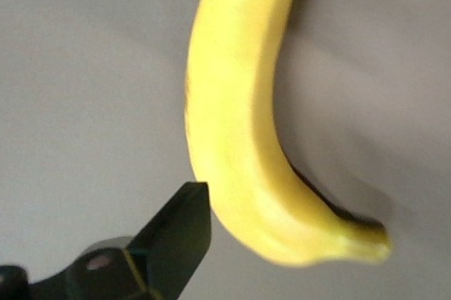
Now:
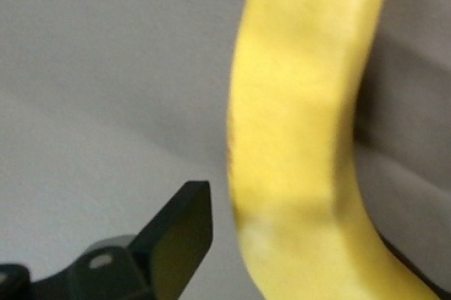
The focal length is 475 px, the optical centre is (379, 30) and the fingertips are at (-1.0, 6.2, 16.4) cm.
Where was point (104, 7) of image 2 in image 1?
[102, 1]
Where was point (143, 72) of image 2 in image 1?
[129, 48]
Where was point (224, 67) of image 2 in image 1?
[185, 47]
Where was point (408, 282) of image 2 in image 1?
[310, 199]
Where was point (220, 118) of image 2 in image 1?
[181, 82]
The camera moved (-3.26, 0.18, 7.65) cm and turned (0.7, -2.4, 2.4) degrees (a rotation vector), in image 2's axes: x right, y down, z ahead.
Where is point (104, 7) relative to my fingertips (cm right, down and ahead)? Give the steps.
Same point in image 1: (102, 1)
Lens distortion: small
Without the rotation = (102, 1) rotated by (-0.7, 2.4, -2.4) degrees = (127, 18)
Shift in x = 127 − 104 = 23 px
Pixels from centre = 127 − 379 = -252 px
Depth = (focal length × move right − pixels from centre × move ahead) / shift = (475 × (-3.26) − (-252) × 7.65) / 23 = (-1548.5 − (-1927.8)) / 23 = 379.3 / 23 = 16.5 cm
Right of the camera = (x − centre x) × depth / focal length = (104 − 379) × 16.5 / 475 = -9.6 cm
Down from the camera = (y − centre y) × depth / focal length = (7 − 30) × 16.5 / 475 = -0.8 cm
Offset = (right, down, depth) − fingertips = (-9.6, -0.8, 16.5) − (-1.0, 6.2, 16.4) = (-8.6, -7.0, 0.1) cm
Would the fingertips close on that exact spot? no
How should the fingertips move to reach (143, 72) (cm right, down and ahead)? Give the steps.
Same point in image 1: (129, 48)
Lens distortion: small, but there's too little parallax to triangulate reliably
Depth ≈ 17.5 cm
Right of the camera = (x − centre x) × depth / focal length = (143 − 379) × 17.5 / 475 = -8.7 cm
Down from the camera = (y − centre y) × depth / focal length = (72 − 30) × 17.5 / 475 = 1.5 cm
Offset = (right, down, depth) − fingertips = (-8.7, 1.5, 17.5) − (-1.0, 6.2, 16.4) = (-7.7, -4.7, 1.1) cm
Would the fingertips close on that exact spot? no
